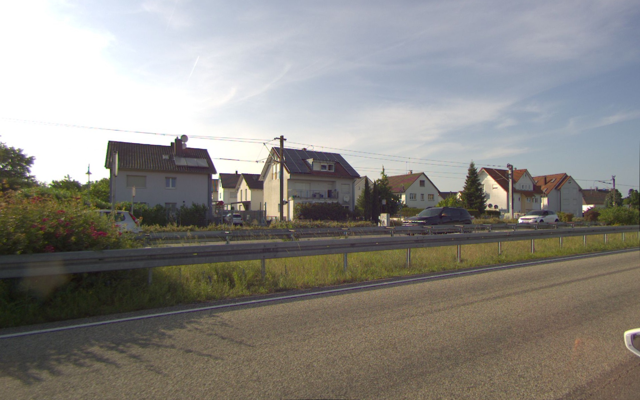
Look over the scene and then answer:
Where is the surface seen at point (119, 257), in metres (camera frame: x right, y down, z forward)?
(-3.11, 0.81, 5.02)

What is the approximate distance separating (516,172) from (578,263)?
75.7m

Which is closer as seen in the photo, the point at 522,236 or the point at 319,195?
the point at 522,236

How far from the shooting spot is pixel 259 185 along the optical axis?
59512 millimetres

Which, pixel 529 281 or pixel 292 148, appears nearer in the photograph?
pixel 529 281

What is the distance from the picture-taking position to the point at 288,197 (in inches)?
1779

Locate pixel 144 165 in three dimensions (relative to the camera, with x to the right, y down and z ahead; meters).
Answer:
(-19.24, -3.82, 35.43)

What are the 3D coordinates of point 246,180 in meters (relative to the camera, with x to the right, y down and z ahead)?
(-13.85, -3.86, 59.82)

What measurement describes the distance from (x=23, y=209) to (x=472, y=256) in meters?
10.2

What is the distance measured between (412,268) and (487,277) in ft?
5.25

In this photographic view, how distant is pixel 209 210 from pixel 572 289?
1494 inches

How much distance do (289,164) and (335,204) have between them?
8.21m

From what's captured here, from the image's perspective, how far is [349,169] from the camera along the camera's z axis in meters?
50.0

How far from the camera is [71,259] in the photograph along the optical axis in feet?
15.6

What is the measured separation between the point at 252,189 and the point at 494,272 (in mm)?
54694

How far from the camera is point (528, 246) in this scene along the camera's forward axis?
37.9 ft

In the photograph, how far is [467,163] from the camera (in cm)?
6203

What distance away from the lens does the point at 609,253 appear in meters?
10.6

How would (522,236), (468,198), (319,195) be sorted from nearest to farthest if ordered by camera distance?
(522,236)
(319,195)
(468,198)

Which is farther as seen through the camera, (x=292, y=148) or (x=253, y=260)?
(x=292, y=148)

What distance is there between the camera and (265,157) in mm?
50553

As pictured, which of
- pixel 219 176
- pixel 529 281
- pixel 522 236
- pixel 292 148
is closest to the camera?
pixel 529 281

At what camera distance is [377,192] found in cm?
4852
